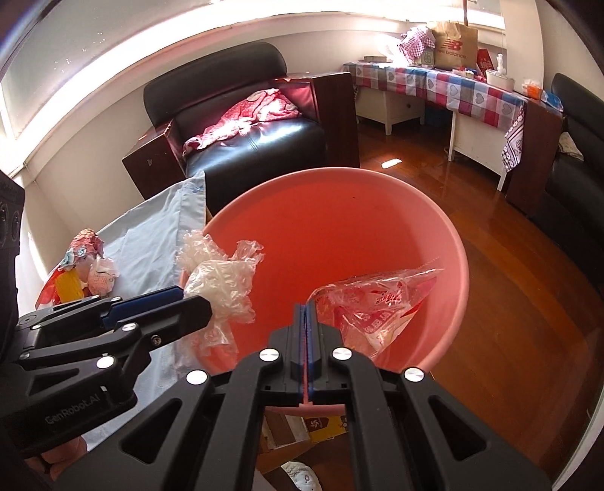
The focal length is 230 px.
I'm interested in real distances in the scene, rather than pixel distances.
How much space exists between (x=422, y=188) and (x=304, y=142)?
606 millimetres

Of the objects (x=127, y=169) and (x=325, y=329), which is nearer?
(x=325, y=329)

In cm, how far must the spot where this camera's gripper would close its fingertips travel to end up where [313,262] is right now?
15.8

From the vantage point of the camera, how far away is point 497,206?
808mm

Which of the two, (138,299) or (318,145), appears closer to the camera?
(138,299)

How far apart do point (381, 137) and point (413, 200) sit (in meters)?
1.51

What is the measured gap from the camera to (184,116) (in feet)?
3.07

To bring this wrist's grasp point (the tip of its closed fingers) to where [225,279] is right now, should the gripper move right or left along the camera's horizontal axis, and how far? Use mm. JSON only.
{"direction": "left", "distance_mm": 49}

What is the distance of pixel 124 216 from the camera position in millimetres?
346

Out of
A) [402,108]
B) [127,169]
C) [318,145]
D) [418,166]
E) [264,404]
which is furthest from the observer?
[402,108]

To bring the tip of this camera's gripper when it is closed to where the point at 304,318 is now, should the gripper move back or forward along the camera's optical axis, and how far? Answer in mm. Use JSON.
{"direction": "back", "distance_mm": 24}

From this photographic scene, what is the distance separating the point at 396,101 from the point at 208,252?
5.561 ft

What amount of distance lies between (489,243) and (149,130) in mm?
1669

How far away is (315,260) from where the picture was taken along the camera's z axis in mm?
285

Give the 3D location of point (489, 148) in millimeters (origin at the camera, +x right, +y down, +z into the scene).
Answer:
(955, -518, 818)

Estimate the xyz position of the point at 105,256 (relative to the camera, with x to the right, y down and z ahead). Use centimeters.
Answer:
(-35.3, 1.3, 30.5)

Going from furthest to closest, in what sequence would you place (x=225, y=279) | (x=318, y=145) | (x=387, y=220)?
(x=318, y=145)
(x=387, y=220)
(x=225, y=279)

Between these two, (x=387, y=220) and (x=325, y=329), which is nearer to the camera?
(x=325, y=329)

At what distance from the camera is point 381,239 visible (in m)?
0.24

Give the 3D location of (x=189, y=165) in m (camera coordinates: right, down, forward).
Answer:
(-0.437, -0.321, 0.781)

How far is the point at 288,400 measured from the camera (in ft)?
0.21

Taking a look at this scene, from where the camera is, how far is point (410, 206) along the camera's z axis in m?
0.20

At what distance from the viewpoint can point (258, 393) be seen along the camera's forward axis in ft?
0.20

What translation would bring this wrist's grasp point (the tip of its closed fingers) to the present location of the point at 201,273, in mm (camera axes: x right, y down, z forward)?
(-63, -21, 4)

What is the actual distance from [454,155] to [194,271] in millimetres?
1490

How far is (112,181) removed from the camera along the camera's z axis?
108.4 cm

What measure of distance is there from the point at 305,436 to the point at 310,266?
24.8 centimetres
